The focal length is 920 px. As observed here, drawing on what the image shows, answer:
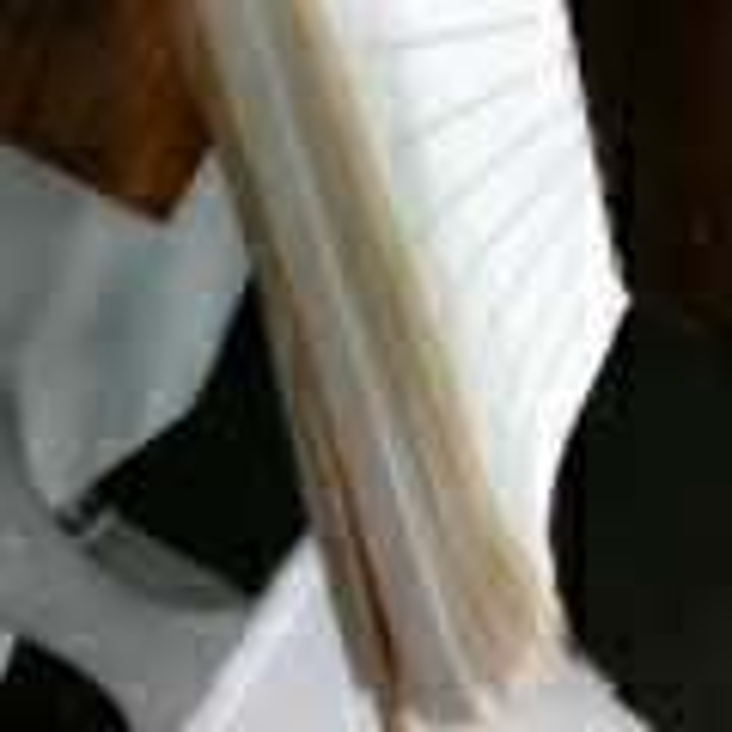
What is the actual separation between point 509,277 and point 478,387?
0.091 ft

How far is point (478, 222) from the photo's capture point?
10.9cm

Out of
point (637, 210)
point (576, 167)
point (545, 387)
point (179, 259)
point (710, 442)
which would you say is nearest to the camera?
point (545, 387)

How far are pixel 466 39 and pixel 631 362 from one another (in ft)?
1.83

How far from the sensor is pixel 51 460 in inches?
17.98

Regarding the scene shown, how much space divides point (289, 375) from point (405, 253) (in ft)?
0.05

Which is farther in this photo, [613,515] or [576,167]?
[613,515]

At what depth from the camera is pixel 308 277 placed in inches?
2.90

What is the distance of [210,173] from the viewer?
43.5 cm

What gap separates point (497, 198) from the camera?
0.12 meters

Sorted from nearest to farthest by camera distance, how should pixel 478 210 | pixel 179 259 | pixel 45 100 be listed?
pixel 478 210 < pixel 45 100 < pixel 179 259

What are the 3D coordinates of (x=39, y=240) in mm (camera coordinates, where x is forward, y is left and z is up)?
(340, 130, 56)

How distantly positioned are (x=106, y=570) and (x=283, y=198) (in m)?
0.29

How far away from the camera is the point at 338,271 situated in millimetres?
73

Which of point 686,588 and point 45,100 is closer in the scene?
point 45,100

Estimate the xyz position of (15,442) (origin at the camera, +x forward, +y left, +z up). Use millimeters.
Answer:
(358, 146, -18)

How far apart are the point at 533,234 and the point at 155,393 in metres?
0.43

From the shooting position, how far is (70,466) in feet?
1.59

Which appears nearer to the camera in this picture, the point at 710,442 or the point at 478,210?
the point at 478,210

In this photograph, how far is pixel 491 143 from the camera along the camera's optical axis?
4.72 inches

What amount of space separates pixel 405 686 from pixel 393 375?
3.2 cm

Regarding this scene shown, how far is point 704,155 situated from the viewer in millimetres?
313

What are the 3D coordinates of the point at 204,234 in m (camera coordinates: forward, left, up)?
(0.471, 0.098, 0.082)
